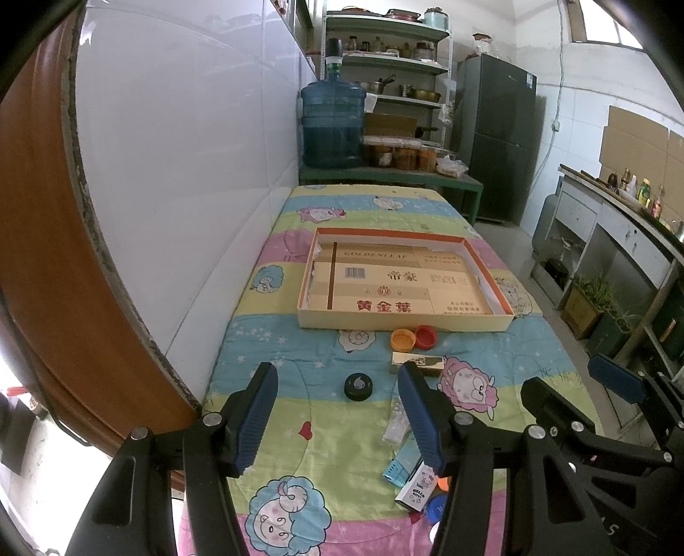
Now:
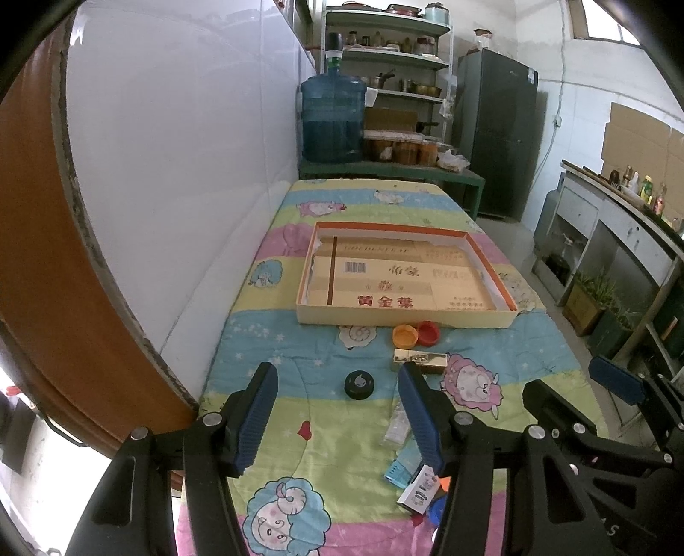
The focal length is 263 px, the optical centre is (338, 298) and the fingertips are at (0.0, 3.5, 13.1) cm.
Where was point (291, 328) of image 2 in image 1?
[292, 332]
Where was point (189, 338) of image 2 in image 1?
[193, 340]
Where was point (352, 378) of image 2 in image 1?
[352, 380]
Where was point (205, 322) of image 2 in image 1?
[208, 324]
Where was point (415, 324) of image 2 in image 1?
[413, 328]
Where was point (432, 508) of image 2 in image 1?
[429, 506]
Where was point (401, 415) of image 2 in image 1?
[400, 415]
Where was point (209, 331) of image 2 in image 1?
[212, 333]
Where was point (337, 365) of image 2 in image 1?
[338, 367]
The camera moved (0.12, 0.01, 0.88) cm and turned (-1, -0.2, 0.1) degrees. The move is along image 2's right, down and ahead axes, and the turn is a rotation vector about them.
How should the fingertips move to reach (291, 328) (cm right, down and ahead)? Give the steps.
Same point in image 1: (292, 332)
Lens distortion: small
Without the rotation = (292, 332) rotated by (1, 0.2, -0.1) degrees = (293, 327)
Disparity in x = 293 - 291 = 2 px, too small to triangulate
Depth by eye ~ 31.8 cm
Right of the camera = (x - centre x) * depth / focal length = (291 - 338) * 31.8 / 263 = -5.7 cm
Down from the camera = (y - centre y) * depth / focal length = (328 - 298) * 31.8 / 263 = 3.6 cm
From the fingertips = (right, down, depth) - fingertips = (-5.7, 3.6, 31.8) - (0.0, 3.5, 13.1) = (-5.7, 0.1, 18.7) cm
Is that point where the fingertips would close? no
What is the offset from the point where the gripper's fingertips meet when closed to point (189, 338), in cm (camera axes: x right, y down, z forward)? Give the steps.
Same point in image 1: (193, 340)
Lens distortion: too large to triangulate
Depth by eye ~ 23.7 cm
Right of the camera ~ -15.3 cm
Down from the camera ~ 4.1 cm
From the fingertips = (right, down, depth) - fingertips = (-15.3, 4.1, 23.7) - (0.0, 3.5, 13.1) = (-15.3, 0.6, 10.6) cm
Is that point where the fingertips would close? no
